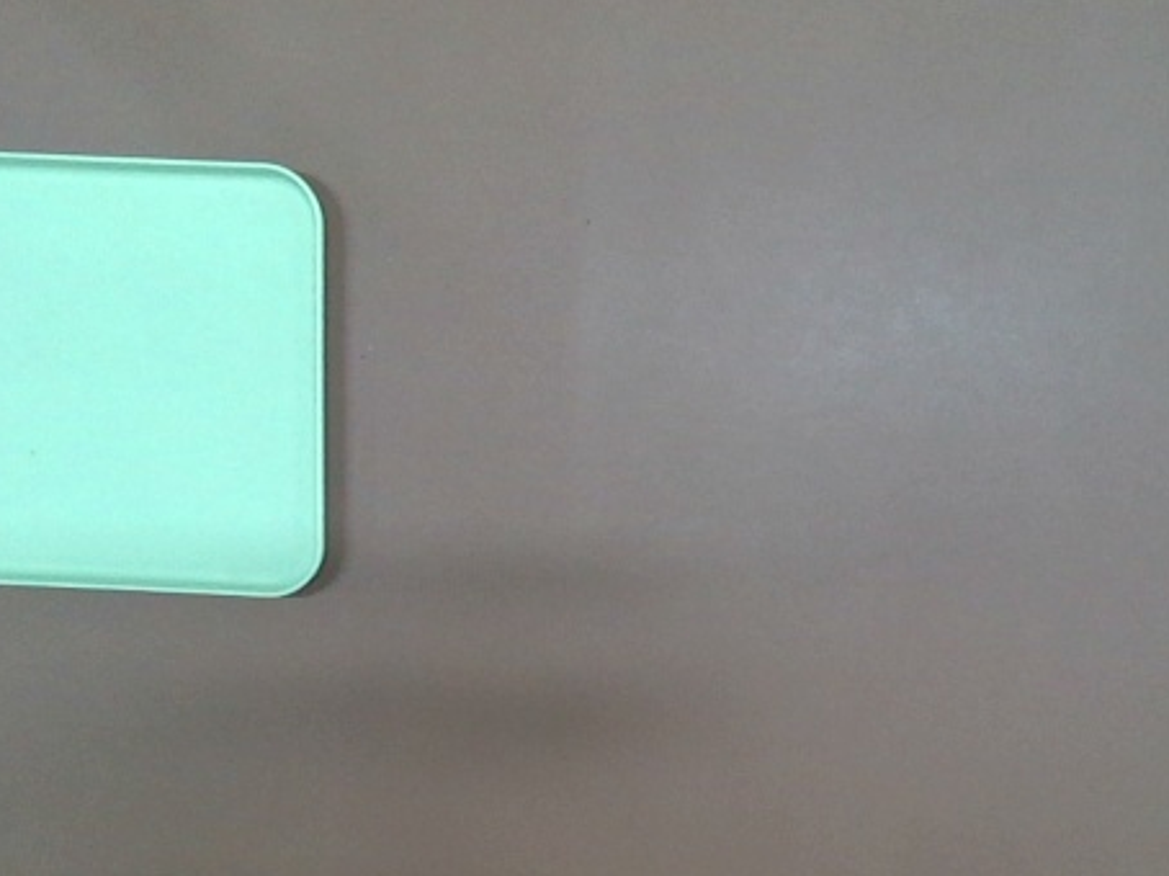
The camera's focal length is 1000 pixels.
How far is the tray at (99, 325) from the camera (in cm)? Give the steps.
Physical size ≈ 26.7 cm
Opposite edges: (95, 158), (95, 586)
Size in pixels = 586 - 158 = 428 px
Distance = focal length * physical size / size in pixels = 1000 * 26.7 / 428 = 62.4 cm
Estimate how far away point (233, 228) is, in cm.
61.0
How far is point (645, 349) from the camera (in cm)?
61.6
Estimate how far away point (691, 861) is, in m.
0.659
